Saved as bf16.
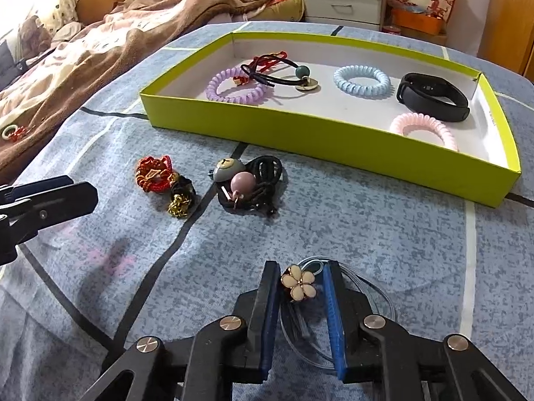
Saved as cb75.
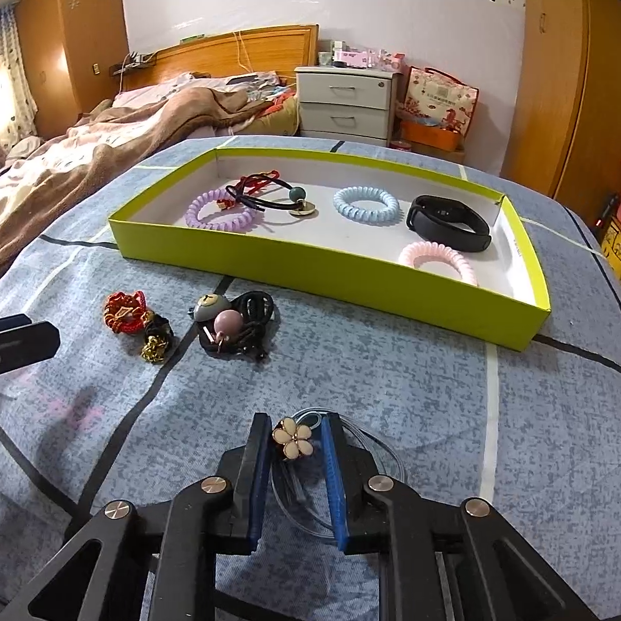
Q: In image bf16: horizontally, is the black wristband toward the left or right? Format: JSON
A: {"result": "right"}
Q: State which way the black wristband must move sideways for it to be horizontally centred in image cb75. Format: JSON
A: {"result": "left"}
